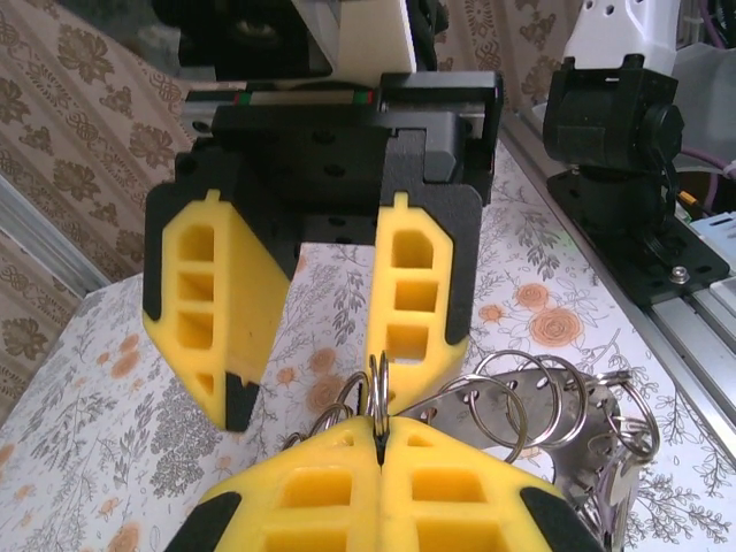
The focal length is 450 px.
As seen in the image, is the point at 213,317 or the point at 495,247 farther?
the point at 495,247

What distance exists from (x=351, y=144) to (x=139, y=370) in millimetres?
511

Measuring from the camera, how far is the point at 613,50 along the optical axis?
12.08 inches

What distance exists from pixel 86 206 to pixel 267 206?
0.712 m

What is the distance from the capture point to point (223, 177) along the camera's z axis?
0.412 feet

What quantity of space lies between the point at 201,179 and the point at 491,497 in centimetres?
10.8

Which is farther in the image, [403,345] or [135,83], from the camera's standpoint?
[135,83]

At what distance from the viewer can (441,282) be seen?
0.111m

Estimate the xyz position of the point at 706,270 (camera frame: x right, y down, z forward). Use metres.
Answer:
(0.259, -0.005, 0.342)

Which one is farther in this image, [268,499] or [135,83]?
[135,83]

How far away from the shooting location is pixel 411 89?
12.4 cm

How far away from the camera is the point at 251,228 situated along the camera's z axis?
5.31 inches

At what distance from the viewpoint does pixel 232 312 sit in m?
0.123

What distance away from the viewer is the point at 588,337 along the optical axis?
0.343 meters

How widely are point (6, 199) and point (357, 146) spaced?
0.787 m

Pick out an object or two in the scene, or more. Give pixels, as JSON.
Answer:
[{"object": "metal ring", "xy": [377, 380]}]

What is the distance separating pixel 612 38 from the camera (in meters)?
0.307

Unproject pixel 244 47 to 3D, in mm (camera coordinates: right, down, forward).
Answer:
(-30, -53, 103)
